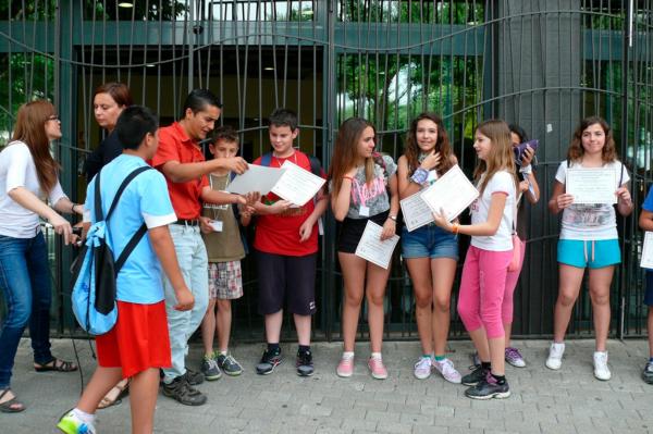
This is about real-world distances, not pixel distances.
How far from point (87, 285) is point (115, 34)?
3.03m

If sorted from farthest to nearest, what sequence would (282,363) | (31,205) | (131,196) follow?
(282,363) > (31,205) > (131,196)

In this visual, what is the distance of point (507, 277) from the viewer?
4.96 metres

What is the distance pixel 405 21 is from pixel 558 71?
1331 mm

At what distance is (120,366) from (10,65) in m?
3.34

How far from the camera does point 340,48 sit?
5.66 m

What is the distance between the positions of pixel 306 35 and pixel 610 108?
261cm

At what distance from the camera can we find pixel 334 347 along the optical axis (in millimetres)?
5586

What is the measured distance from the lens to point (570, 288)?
503cm

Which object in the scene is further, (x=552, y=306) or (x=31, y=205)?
(x=552, y=306)

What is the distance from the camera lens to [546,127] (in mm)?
5660

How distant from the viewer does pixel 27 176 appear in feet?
14.2

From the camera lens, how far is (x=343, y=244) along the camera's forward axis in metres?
4.94

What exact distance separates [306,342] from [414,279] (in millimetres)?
930

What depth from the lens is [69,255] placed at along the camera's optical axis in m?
5.70

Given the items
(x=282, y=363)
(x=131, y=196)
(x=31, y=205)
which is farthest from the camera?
(x=282, y=363)

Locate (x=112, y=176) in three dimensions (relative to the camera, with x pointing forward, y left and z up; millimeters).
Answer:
(3389, 1053, 198)

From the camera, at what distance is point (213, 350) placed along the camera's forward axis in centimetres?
517

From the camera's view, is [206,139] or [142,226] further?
[206,139]

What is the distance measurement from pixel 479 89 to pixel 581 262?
1.71 m

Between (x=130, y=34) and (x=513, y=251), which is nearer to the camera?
(x=513, y=251)

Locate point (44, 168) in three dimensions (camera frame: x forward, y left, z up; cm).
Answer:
(439, 180, 31)

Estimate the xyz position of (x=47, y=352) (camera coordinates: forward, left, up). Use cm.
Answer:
(492, 199, -97)
